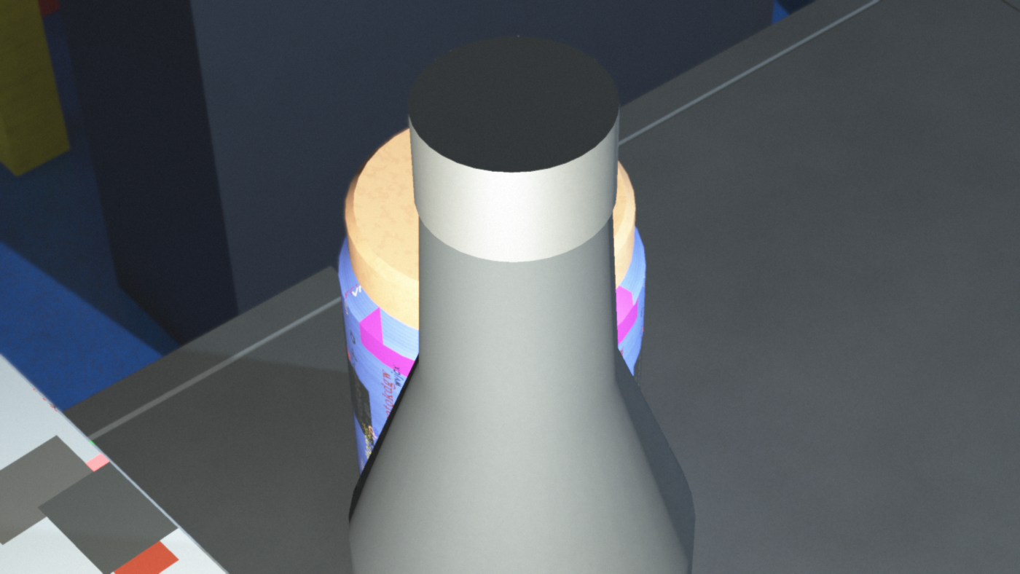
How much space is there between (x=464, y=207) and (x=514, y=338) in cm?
2.6

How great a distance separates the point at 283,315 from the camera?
59.1cm

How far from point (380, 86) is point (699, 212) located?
64.92 inches

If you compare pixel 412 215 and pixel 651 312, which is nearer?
pixel 412 215

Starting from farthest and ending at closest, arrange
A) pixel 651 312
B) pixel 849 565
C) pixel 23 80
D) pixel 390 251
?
pixel 23 80, pixel 651 312, pixel 849 565, pixel 390 251

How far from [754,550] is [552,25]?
189.2cm

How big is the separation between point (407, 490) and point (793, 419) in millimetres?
240

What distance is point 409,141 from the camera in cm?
48.3

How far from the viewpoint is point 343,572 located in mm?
527

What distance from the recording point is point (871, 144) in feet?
2.094

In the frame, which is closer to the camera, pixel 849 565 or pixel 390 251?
pixel 390 251

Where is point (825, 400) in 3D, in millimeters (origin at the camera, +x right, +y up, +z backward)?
(85, -31, -565)

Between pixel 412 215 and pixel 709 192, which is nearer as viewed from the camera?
pixel 412 215

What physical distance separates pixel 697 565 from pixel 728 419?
50 mm

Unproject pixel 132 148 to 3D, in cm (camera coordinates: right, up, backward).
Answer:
(-41.4, 15.2, -230.5)

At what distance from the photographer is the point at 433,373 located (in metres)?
0.325

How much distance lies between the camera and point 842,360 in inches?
22.65

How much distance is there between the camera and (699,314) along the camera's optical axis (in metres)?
0.589

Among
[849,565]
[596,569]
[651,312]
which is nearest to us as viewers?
[596,569]

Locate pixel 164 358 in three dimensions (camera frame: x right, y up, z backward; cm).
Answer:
(-9.6, -2.0, -58.0)

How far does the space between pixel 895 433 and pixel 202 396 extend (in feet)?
0.612

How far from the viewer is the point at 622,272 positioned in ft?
1.529

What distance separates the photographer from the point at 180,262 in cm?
236.1
